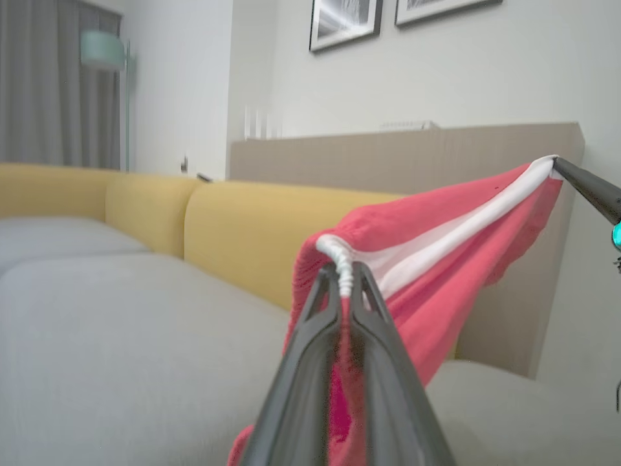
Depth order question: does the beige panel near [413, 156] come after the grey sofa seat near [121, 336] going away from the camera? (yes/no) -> yes
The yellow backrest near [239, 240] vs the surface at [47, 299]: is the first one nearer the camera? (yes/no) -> no
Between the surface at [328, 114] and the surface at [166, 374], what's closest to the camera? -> the surface at [166, 374]
